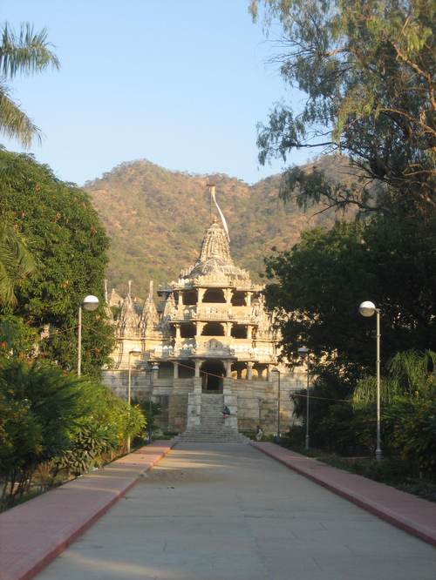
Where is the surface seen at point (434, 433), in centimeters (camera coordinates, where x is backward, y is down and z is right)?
(-1587, 248, 375)

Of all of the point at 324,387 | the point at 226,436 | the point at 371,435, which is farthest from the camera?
the point at 226,436

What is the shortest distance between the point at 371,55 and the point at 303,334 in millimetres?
14704

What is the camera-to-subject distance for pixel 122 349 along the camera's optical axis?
65.9 m

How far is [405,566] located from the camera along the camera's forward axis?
916 centimetres

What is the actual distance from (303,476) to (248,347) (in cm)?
4091

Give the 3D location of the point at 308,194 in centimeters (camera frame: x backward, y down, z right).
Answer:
(-3019, -314, 297)

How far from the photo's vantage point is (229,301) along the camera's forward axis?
64.8 meters

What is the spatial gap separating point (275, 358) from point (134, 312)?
11694 mm

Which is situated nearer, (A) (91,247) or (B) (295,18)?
(B) (295,18)

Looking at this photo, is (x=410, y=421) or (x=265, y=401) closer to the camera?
(x=410, y=421)

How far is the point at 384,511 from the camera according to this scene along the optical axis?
13.4m

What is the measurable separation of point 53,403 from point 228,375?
44.4 meters

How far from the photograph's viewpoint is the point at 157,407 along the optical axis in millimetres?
54250

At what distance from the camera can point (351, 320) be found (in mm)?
33375

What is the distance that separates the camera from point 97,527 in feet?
40.0

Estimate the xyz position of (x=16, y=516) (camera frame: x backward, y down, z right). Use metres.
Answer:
(-12.44, 3.08, -2.74)

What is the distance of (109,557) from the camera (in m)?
9.57

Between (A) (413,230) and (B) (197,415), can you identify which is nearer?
(A) (413,230)

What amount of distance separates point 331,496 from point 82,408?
18.9 feet

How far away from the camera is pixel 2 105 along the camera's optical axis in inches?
734

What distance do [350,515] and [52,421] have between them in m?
6.41

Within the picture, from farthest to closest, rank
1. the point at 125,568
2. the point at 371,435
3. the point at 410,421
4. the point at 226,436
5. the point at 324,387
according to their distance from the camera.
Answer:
the point at 226,436
the point at 324,387
the point at 371,435
the point at 410,421
the point at 125,568
